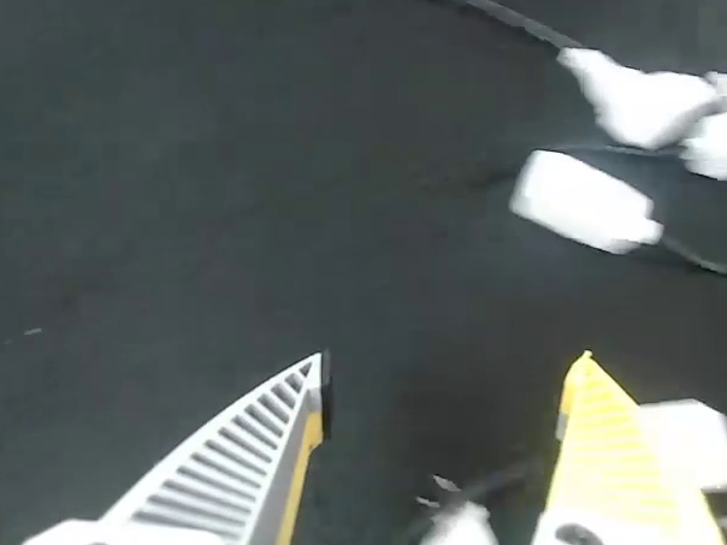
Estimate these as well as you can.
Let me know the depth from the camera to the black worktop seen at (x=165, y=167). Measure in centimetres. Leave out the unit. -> 24.2
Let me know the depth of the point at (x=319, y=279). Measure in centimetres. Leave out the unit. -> 23.7
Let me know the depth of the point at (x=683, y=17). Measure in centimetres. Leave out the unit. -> 33.6
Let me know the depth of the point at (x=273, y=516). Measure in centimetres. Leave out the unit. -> 8.7
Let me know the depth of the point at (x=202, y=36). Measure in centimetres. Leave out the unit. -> 26.8
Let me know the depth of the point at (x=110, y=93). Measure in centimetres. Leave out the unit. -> 24.9
